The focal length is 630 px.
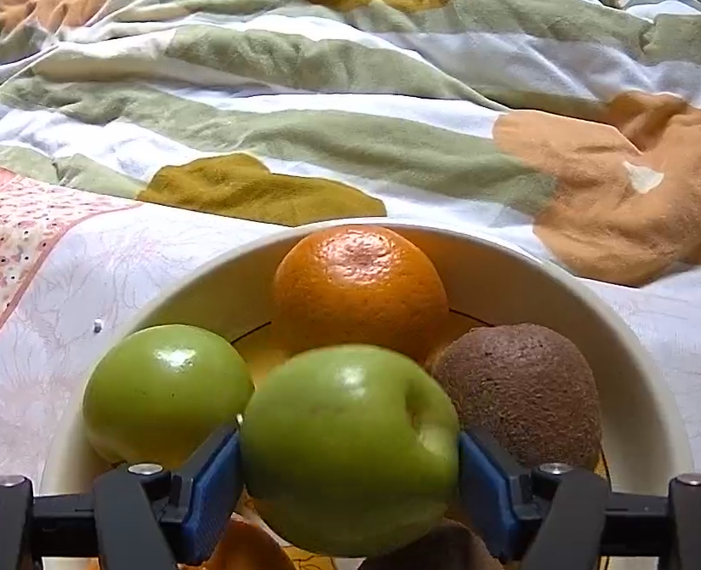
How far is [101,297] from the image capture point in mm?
278

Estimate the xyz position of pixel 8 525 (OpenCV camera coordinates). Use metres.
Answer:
(-0.047, 0.033, 0.074)

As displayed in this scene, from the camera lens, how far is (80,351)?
0.856 feet

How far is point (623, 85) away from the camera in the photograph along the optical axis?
59.7cm

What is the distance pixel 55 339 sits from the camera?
0.266m

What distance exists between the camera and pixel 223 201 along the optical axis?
22.90 inches

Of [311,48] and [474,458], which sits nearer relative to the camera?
[474,458]

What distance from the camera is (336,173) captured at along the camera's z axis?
0.586 meters

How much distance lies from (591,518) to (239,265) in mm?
178

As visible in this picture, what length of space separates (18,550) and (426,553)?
10.2 cm

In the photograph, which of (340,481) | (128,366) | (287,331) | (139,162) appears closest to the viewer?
(340,481)

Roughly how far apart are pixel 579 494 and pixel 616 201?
475mm

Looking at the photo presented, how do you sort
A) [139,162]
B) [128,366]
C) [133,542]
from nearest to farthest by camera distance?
[133,542]
[128,366]
[139,162]

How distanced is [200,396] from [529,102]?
21.79 inches

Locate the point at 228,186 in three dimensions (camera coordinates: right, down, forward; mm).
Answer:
(-116, -94, 594)

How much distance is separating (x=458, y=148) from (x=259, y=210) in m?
0.186

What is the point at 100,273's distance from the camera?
0.288 m

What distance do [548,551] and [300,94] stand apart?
674mm

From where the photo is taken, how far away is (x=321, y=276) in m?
0.204

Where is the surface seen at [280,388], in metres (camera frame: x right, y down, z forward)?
(-0.013, 0.020, 0.121)

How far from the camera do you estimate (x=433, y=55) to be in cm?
68.9

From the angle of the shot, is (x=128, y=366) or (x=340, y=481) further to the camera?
(x=128, y=366)
